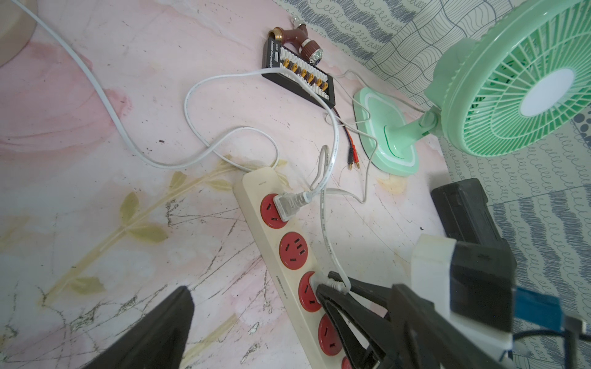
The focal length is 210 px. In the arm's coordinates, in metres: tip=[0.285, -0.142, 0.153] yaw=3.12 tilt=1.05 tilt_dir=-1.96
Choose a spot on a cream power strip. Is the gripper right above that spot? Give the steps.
Cream power strip: pixel (280, 239)
Where the gripper would land: (215, 295)
Error right in the image: about 0.053 m
Error up in the image: about 0.050 m
Image right, in the arm's axes = (cos(yaw), sin(yaw)) = (cos(3.12), sin(3.12)) = (-1.000, 0.022)
Image up, in the arm's axes = (-sin(yaw), cos(yaw)) = (-0.022, -1.000)
Move = error right * image right + error up * image up = 0.053 * (-1.000, 0.022) + 0.050 * (-0.022, -1.000) = (-0.054, -0.049) m
Target = tip + move = (0.285, -0.142) + (-0.054, -0.049) = (0.231, -0.191) m
Distance to move = sqrt((-0.054)^2 + (-0.049)^2) = 0.073 m
Lined up (within 0.02 m)? 0.073 >= 0.02, so no
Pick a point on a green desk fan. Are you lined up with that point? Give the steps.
Green desk fan: pixel (509, 86)
Where the gripper would land: (215, 295)
Error right in the image: about 0.281 m
Error up in the image: about 0.221 m
Image right, in the arm's axes = (cos(yaw), sin(yaw)) = (cos(3.12), sin(3.12)) = (-1.000, 0.022)
Image up, in the arm's axes = (-sin(yaw), cos(yaw)) = (-0.022, -1.000)
Move = error right * image right + error up * image up = 0.281 * (-1.000, 0.022) + 0.221 * (-0.022, -1.000) = (-0.286, -0.215) m
Target = tip + move = (0.285, -0.142) + (-0.286, -0.215) = (-0.001, -0.357) m
Distance to move = sqrt((-0.286)^2 + (-0.215)^2) = 0.358 m
Lined up (within 0.02 m)? 0.358 >= 0.02, so no
